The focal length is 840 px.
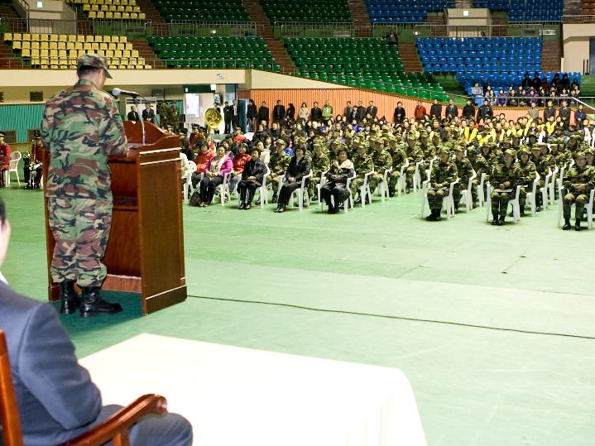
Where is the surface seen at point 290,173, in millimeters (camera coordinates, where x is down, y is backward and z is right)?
(-870, -14785, -108)

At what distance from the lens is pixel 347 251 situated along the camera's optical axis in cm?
1014

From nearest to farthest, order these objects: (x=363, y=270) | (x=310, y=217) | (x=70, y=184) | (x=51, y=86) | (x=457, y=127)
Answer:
(x=70, y=184), (x=363, y=270), (x=310, y=217), (x=457, y=127), (x=51, y=86)

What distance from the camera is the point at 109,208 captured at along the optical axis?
6.31m

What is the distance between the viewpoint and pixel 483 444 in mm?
4356

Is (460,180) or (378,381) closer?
(378,381)

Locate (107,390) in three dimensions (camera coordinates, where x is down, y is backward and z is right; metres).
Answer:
(0.75, -3.90, -0.85)

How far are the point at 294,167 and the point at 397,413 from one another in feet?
36.2

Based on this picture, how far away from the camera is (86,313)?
6796 mm

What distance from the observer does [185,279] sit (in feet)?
26.4

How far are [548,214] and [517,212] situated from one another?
115cm

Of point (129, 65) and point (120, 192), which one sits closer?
point (120, 192)

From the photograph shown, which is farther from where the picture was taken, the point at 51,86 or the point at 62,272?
the point at 51,86

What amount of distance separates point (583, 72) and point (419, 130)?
2212cm

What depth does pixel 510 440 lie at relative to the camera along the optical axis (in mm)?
4384

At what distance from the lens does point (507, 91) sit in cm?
3261

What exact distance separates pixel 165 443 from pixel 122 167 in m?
4.01

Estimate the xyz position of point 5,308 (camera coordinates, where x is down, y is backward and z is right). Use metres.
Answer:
(0.24, -2.52, -0.83)

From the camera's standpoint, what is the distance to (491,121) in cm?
2399

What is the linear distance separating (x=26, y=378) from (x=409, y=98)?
102 feet

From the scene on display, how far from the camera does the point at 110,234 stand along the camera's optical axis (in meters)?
7.08

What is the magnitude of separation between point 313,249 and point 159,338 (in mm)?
5610

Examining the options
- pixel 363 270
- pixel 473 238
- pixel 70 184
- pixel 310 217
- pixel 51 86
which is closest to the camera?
pixel 70 184
